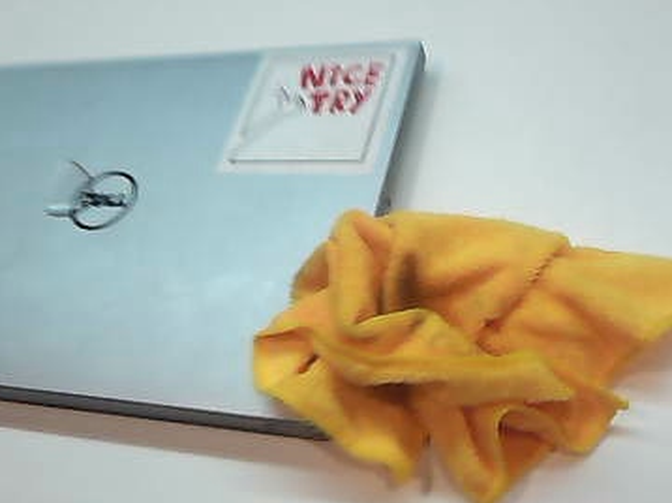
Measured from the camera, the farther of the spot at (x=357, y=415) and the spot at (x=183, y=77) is the spot at (x=183, y=77).
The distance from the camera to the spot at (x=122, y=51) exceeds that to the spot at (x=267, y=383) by 21.8 centimetres.
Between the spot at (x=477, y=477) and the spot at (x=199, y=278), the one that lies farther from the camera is the spot at (x=199, y=278).
